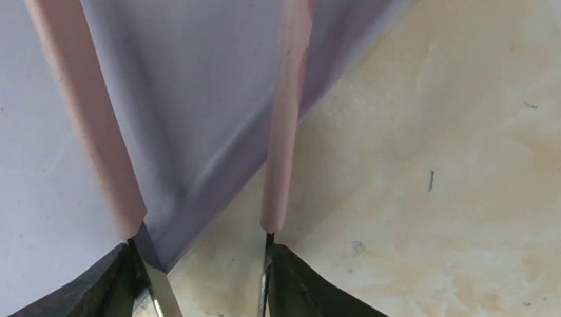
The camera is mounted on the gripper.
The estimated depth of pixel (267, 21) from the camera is 11.6 centimetres.
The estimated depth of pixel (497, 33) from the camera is 12.8 centimetres.
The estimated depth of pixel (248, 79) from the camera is 12.3 centimetres.
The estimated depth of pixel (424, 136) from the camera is 13.8 centimetres.
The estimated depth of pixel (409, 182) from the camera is 14.5 centimetres.
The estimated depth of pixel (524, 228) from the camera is 15.6 centimetres.
